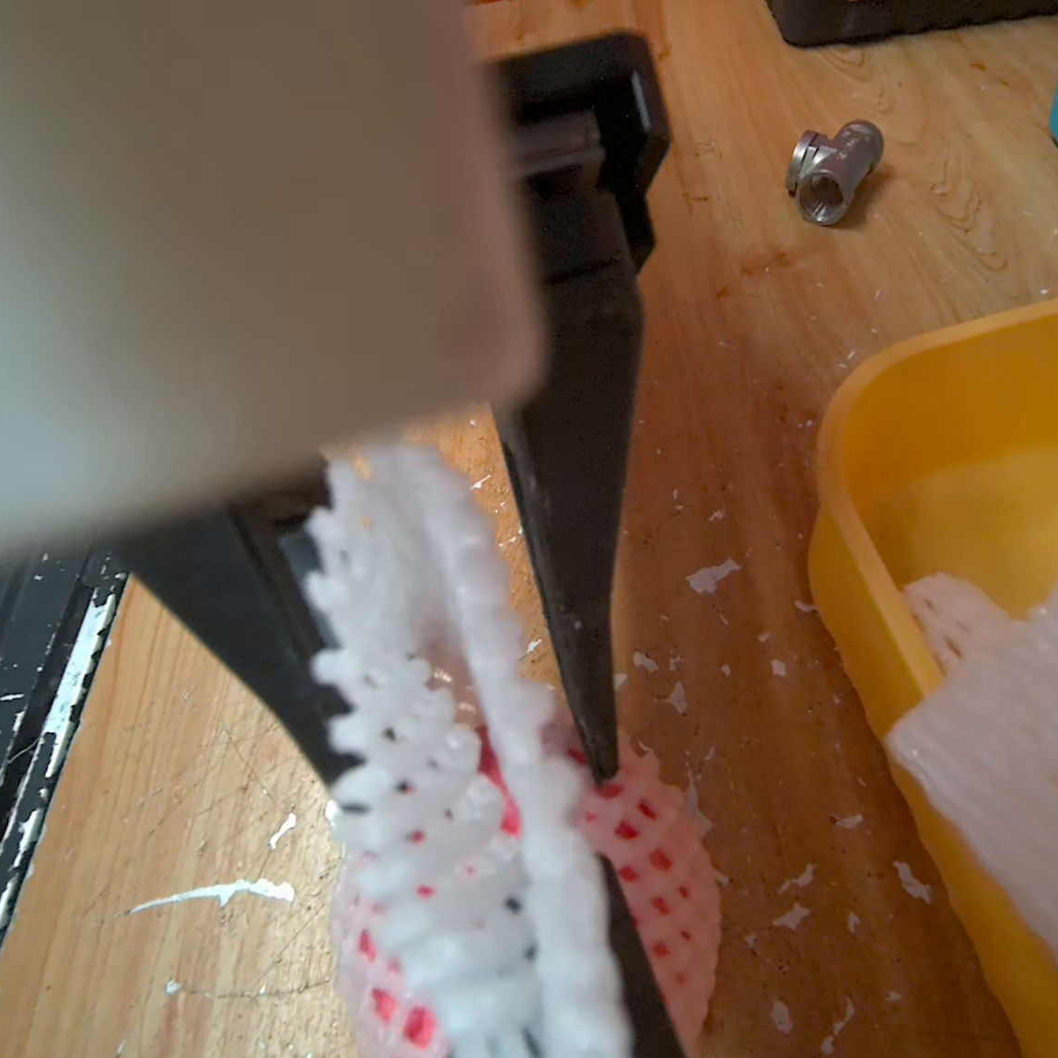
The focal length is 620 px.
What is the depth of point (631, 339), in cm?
7.9
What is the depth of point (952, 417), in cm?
21.0
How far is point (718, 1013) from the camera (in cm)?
16.0
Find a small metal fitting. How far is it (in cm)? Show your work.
Pixel: (832, 163)
Opposite edges: (800, 211), (859, 120)
Size in pixels = sqrt((859 - 800)**2 + (211 - 120)**2) = 108 px
True size ~ 5.5 cm
Distance from the camera = focal length * true size / size in pixels = 620 * 5.5 / 108 = 31.6 cm
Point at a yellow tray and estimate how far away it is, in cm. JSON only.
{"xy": [992, 439], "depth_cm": 21.7}
